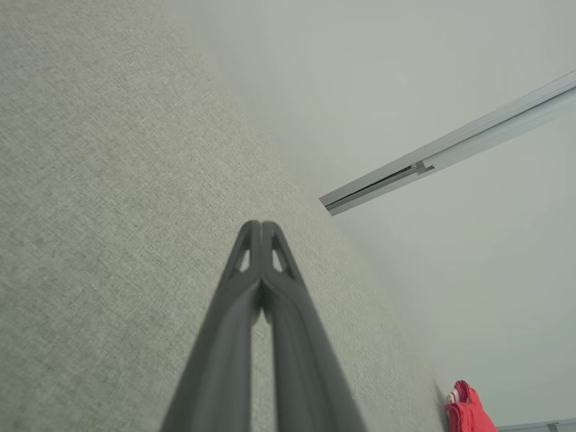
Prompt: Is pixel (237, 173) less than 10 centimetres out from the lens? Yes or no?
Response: no

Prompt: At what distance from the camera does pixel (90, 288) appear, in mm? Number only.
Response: 139

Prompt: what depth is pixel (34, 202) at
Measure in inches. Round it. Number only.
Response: 5

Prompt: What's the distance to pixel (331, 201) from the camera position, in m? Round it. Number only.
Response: 0.80

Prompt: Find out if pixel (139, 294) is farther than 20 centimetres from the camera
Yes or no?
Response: no

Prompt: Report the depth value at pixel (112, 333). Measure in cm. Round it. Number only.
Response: 14

